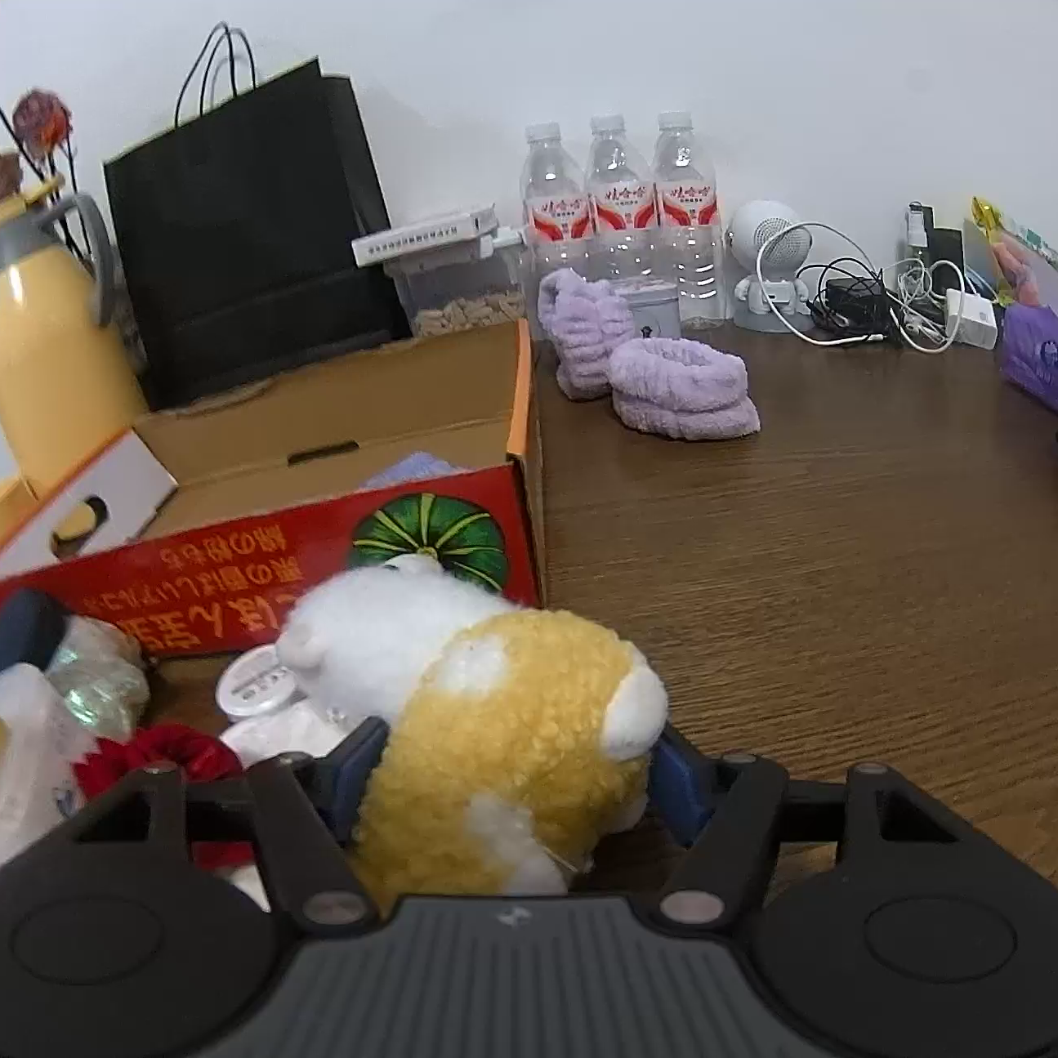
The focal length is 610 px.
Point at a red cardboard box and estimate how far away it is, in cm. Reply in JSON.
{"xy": [263, 454], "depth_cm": 43.2}
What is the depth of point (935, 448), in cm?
29.9
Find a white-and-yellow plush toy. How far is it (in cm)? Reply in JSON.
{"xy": [526, 720], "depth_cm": 11.7}
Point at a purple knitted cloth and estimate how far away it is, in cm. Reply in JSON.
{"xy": [680, 388], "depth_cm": 31.9}
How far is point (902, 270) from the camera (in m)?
0.517
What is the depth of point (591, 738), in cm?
11.6
